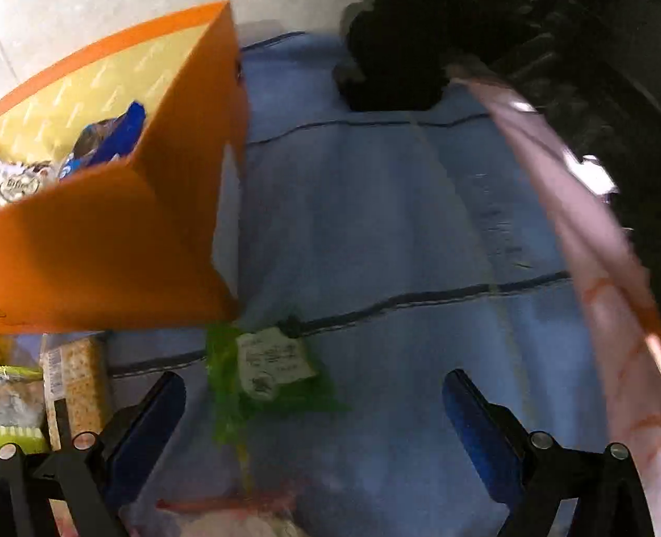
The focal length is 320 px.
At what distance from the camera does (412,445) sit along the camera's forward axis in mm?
145

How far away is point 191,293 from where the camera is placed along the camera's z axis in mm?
144

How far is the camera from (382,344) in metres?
0.172

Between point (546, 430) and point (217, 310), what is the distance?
206 mm

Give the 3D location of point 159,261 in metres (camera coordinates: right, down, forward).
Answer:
(-0.070, -0.003, 0.119)

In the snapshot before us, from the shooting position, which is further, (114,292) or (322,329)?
(322,329)

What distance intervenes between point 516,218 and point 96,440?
0.270 metres

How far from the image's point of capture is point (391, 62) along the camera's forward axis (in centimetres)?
23.8

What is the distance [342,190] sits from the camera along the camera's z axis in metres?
0.224

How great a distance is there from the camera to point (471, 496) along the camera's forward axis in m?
0.128

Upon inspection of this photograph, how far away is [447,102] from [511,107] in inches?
2.78

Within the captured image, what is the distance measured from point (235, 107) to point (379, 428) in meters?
0.232

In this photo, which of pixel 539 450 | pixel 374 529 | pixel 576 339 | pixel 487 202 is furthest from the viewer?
pixel 487 202

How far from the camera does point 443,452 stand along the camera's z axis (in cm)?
14.2

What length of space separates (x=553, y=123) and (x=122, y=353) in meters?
0.362

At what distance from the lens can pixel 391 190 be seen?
224 mm

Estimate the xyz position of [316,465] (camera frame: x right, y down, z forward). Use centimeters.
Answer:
(-0.6, 10.0, 14.1)

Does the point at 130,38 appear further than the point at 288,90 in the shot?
No

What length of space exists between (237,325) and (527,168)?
10.47 inches

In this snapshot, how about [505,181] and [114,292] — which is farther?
[505,181]

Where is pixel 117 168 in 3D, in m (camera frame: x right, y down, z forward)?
(-0.062, -0.030, 0.076)

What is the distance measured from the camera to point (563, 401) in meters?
0.150

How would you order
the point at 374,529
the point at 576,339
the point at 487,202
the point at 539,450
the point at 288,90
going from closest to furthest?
the point at 539,450
the point at 374,529
the point at 576,339
the point at 487,202
the point at 288,90
